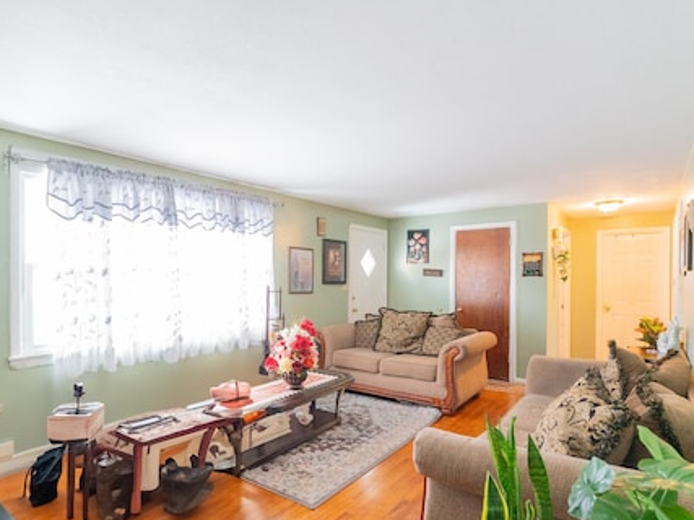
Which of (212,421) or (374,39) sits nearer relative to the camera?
(374,39)

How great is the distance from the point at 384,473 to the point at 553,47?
2452 mm

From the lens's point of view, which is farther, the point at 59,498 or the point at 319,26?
the point at 59,498

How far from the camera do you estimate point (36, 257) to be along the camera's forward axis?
2662mm

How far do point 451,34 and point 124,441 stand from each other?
2.41 meters

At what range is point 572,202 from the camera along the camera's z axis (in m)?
5.28

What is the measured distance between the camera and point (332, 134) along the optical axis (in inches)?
111

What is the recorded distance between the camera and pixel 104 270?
9.54 ft

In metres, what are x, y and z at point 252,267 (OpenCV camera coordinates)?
(-0.96, 0.08, 4.12)

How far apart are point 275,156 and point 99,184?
130 centimetres

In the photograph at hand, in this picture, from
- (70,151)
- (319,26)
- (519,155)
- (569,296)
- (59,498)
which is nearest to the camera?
(319,26)

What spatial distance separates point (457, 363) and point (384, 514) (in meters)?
2.06

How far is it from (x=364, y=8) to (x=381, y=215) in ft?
15.5

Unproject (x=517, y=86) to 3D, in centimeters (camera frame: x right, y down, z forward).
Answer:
(83, -85, 222)

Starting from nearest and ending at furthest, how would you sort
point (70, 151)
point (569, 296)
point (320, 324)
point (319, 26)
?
point (319, 26), point (70, 151), point (320, 324), point (569, 296)

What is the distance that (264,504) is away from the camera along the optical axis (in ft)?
7.25

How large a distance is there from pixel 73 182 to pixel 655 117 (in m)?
3.70

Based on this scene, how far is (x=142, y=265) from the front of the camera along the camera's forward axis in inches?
124

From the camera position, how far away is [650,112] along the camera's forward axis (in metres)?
2.63

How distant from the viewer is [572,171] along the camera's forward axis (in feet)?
12.7

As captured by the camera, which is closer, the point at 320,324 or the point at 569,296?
the point at 320,324

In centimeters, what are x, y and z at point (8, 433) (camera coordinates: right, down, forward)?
(-216, 111, 243)

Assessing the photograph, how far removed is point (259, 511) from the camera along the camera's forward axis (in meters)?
2.14
